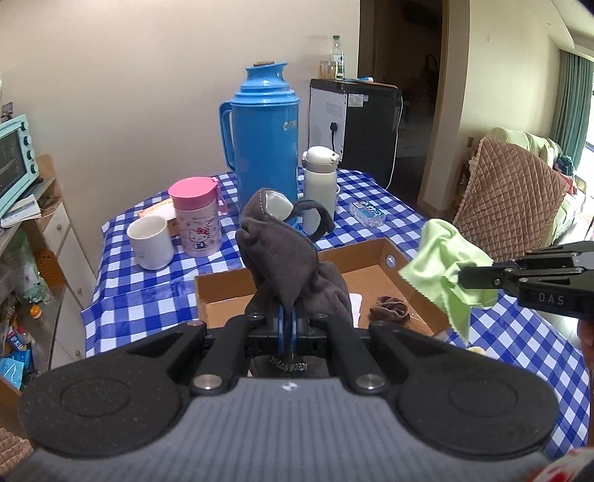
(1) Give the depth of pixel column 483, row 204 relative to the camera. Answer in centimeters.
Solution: Roughly 92.0 cm from the viewpoint.
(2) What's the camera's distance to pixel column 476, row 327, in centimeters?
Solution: The camera is 37.9 cm from pixel column 476, row 327.
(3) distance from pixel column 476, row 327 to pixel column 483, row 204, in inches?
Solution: It comes to 30.3 in.
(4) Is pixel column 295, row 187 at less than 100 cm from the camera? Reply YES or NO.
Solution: YES
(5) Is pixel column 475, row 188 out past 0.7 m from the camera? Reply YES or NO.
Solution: YES
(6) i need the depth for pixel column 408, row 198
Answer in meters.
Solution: 2.451 m or so.
